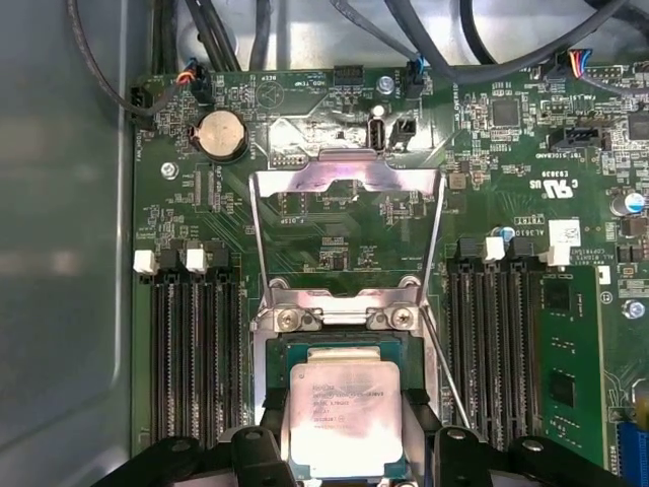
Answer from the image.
- Give me the depth of the spot at pixel (207, 103).
1) 0.175 m
2) 0.104 m
3) 0.062 m
4) 0.037 m
- 1
- Is the spot at pixel (642, 267) more than 0.3 m from where the picture was taken?
1) Yes
2) No
- 2
- Camera distance of the spot at pixel (529, 368)?
1) 0.114 m
2) 0.081 m
3) 0.162 m
4) 0.057 m
- 3
- Please tell me the depth of the spot at pixel (637, 221) as seen from the camera.
1) 0.258 m
2) 0.403 m
3) 0.165 m
4) 0.105 m
- 3
- i need the depth for the spot at pixel (289, 406)
1) 0.105 m
2) 0.151 m
- 2
- Please tell me the depth of the spot at pixel (522, 404) as seen from the camera.
1) 0.162 m
2) 0.344 m
- 1
